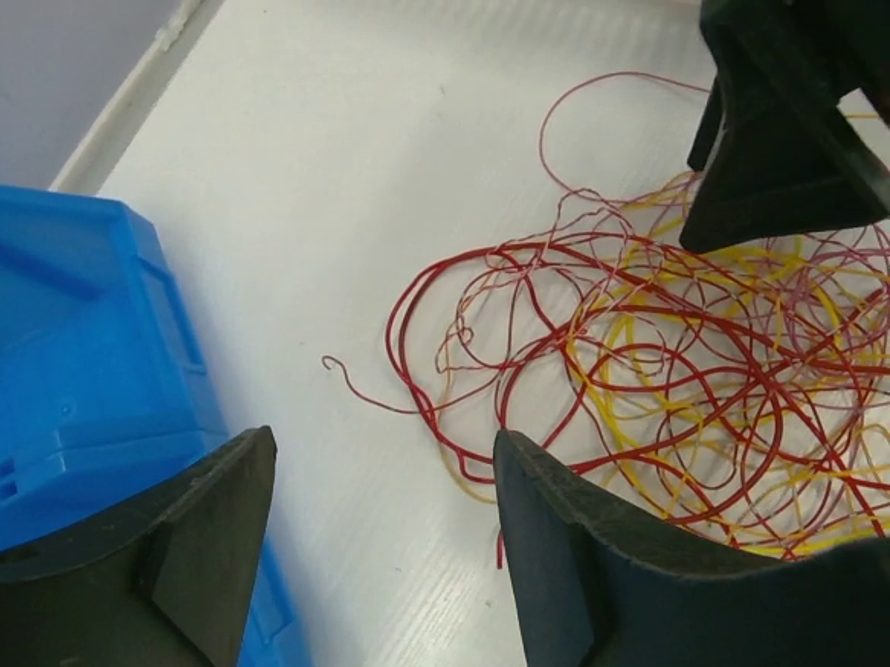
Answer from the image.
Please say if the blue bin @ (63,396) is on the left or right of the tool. Left.
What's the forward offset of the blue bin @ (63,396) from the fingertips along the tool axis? 15.6 cm.
